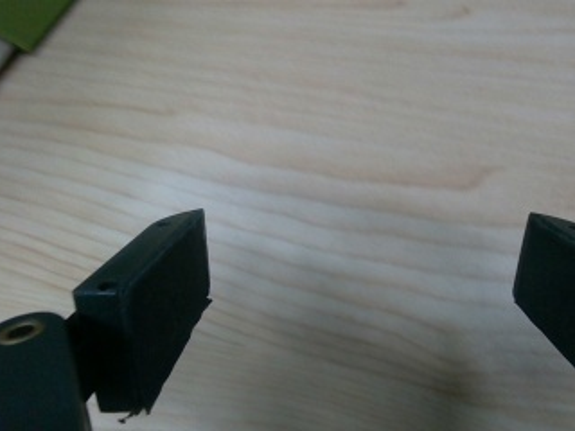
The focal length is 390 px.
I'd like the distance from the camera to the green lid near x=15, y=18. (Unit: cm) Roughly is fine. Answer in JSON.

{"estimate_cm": 19}

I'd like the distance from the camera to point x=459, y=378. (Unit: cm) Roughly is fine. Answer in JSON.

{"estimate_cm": 11}

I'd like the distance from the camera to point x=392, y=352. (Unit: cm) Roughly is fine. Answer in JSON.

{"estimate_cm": 12}

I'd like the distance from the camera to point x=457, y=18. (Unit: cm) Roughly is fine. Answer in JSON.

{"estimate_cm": 19}

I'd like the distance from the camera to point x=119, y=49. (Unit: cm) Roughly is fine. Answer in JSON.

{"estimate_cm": 20}

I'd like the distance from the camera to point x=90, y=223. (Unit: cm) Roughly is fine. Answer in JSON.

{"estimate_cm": 15}

